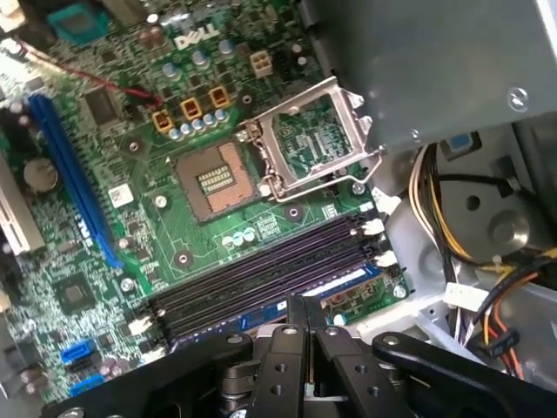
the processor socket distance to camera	21 cm
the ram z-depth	19 cm
